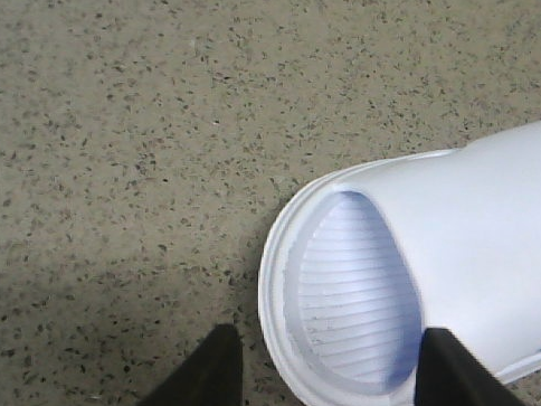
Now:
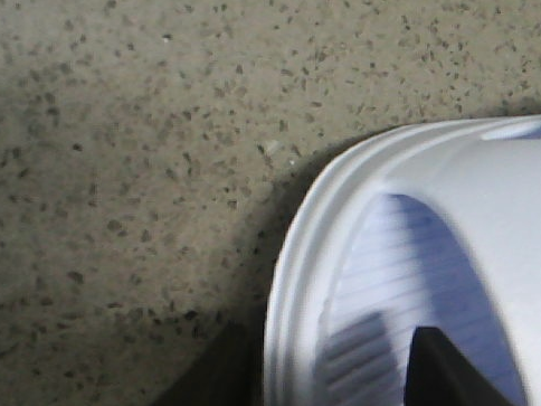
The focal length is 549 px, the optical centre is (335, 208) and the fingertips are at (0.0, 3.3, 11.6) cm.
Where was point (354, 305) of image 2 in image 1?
[320, 257]
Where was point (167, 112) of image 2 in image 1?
[215, 160]
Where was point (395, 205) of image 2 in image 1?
[347, 199]
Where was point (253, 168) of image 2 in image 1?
[267, 190]
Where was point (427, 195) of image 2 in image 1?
[362, 187]
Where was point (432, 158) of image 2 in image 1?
[369, 169]
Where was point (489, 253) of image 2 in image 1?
[395, 213]
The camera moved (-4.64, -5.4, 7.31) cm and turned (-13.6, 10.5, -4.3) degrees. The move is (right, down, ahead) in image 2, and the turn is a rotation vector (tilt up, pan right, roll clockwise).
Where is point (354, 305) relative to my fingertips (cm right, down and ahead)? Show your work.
Same point in image 1: (320, 257)
Lens distortion: small
With the camera's turn undone = (320, 257) rotated by (13.6, -10.5, 4.3) degrees = (218, 120)
Disparity in y = 120 - 305 = -185 px
Pixels from centre = 120 - 208 = -88 px
Depth = (focal length * move down - pixels from centre * move ahead) / disparity = (549 * (-5.4) - (-88) * 7.31) / (-185) = (-2964.6 - (-643.28)) / (-185) = -2321.32 / (-185) = 12.5 cm
Right of the camera = (x - centre x) * depth / focal length = (354 - 335) * 12.5 / 549 = 0.4 cm
Down from the camera = (y - centre y) * depth / focal length = (305 - 208) * 12.5 / 549 = 2.2 cm
Offset = (right, down, depth) - fingertips = (0.4, 2.2, 12.5) - (0.0, 3.3, 11.6) = (0.4, -1.1, 0.9) cm
Between the fingers? maybe
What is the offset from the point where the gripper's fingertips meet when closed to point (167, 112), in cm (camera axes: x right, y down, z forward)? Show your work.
Same point in image 1: (215, 160)
Lens distortion: small
With the camera's turn undone = (215, 160) rotated by (13.6, -10.5, 4.3) degrees = (103, 1)
Disparity in y = 1 - 112 = -111 px
Pixels from centre = 1 - 208 = -207 px
Depth = (focal length * move down - pixels from centre * move ahead) / disparity = (549 * (-5.4) - (-207) * 7.31) / (-111) = (-2964.6 - (-1513.17)) / (-111) = -1451.43 / (-111) = 13.1 cm
Right of the camera = (x - centre x) * depth / focal length = (167 - 335) * 13.1 / 549 = -4.0 cm
Down from the camera = (y - centre y) * depth / focal length = (112 - 208) * 13.1 / 549 = -2.3 cm
Offset = (right, down, depth) - fingertips = (-4.0, -2.3, 13.1) - (0.0, 3.3, 11.6) = (-4.0, -5.6, 1.5) cm
Between the fingers? no
